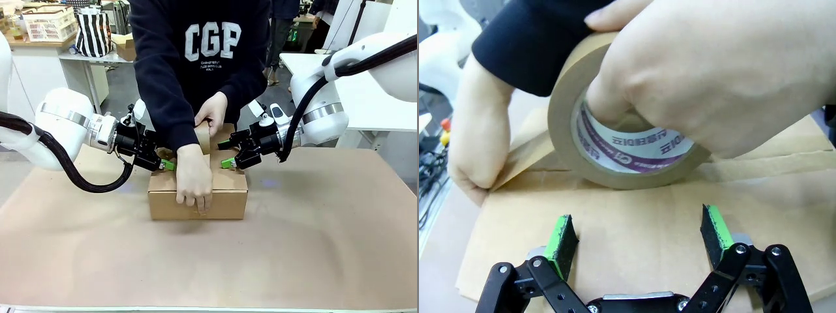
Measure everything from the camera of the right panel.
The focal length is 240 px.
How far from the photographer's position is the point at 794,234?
22.0 cm

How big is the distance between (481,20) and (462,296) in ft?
14.15

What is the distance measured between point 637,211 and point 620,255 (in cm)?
6.0

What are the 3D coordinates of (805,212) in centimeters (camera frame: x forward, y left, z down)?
(23.4, -22.3, 6.5)

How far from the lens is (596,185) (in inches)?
12.52

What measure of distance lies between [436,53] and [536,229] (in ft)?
1.65

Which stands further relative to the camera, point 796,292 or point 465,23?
point 465,23

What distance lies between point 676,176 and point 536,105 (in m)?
0.38

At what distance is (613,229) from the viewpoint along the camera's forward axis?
0.874ft

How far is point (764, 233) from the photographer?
0.23 m

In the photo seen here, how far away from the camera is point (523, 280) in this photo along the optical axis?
0.11 meters

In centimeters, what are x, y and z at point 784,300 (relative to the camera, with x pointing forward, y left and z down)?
(7.9, -7.2, 6.5)

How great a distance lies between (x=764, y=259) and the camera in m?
0.11

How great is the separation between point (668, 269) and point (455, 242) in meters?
0.31

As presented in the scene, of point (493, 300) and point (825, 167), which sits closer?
point (493, 300)

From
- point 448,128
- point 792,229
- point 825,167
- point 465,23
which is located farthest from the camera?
point 448,128

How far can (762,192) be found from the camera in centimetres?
26.9

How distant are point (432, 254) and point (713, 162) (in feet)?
1.50

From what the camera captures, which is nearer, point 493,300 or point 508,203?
point 493,300

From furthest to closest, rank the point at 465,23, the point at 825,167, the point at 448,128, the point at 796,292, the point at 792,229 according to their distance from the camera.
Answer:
the point at 448,128, the point at 465,23, the point at 825,167, the point at 792,229, the point at 796,292

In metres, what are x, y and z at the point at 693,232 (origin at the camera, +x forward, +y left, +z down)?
(0.250, -0.073, 0.079)

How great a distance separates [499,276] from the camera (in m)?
0.11

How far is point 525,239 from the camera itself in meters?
0.27
